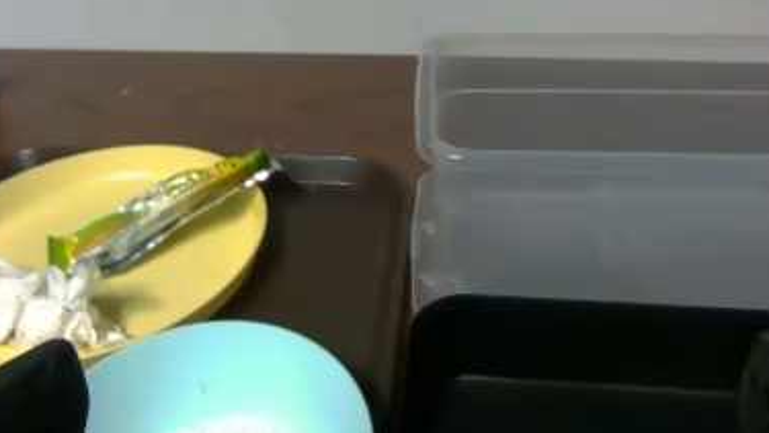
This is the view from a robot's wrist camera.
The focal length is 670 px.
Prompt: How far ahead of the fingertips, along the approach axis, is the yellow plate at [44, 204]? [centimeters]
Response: about 28.6 centimeters

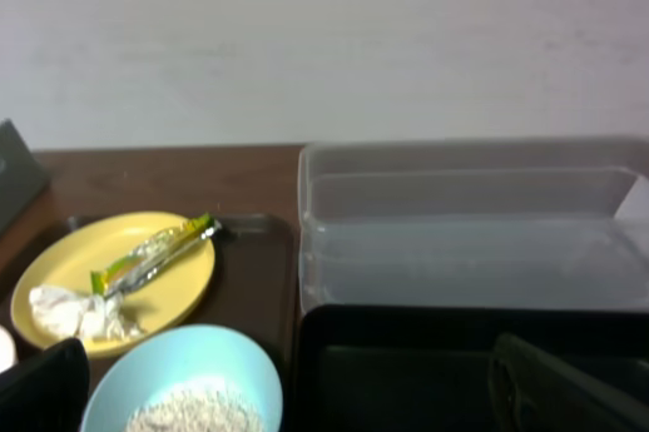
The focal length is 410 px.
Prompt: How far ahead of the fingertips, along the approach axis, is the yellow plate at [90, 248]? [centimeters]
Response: about 31.2 centimeters

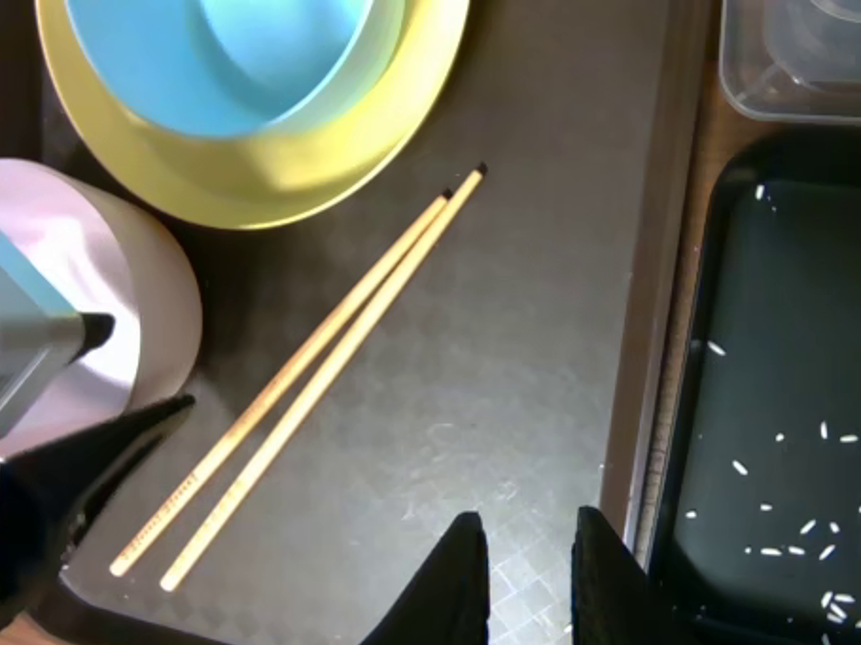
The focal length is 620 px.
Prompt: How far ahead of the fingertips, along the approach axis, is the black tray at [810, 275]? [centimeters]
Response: about 13.1 centimeters

